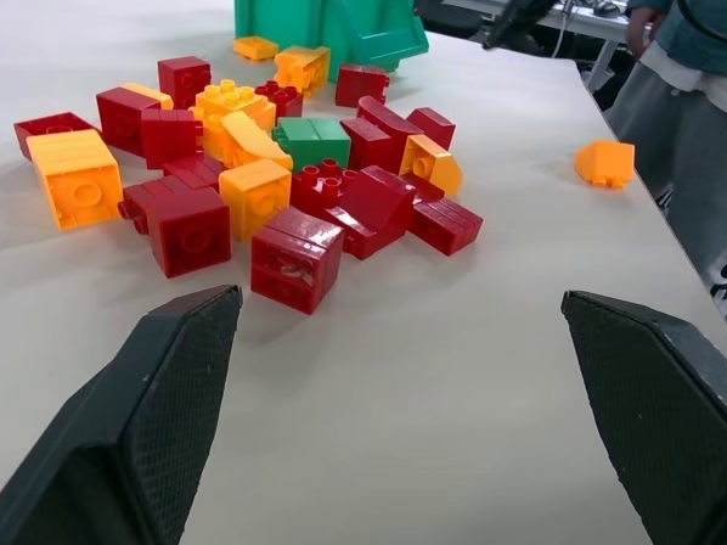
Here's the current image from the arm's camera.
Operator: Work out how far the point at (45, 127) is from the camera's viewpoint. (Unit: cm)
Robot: 26.8
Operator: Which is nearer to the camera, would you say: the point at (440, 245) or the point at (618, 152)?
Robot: point at (440, 245)
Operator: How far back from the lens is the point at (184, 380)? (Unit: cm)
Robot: 7.3
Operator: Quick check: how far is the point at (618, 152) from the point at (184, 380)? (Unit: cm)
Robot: 41.3
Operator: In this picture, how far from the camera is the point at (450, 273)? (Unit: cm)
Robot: 27.1
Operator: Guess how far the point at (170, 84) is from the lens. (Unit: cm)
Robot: 33.7
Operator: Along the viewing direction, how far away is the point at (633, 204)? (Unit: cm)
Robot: 38.5
